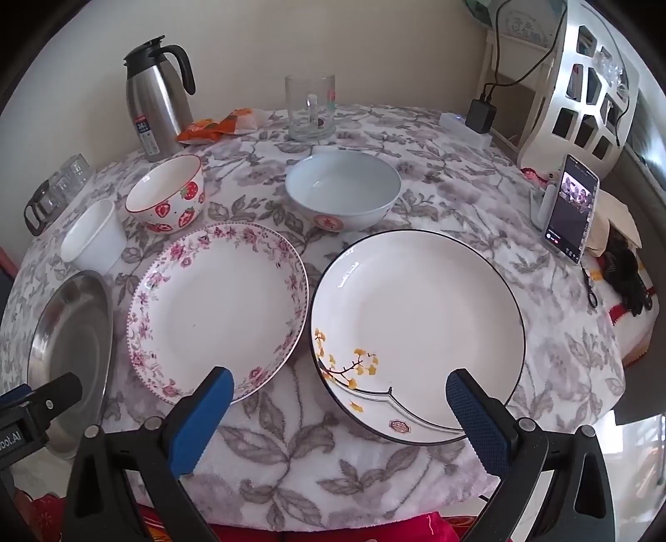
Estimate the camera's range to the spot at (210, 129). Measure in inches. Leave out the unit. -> 14.5
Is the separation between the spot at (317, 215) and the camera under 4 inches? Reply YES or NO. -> NO.
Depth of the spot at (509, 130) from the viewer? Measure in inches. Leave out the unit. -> 20.6
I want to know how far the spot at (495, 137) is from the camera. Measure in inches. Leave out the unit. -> 17.3
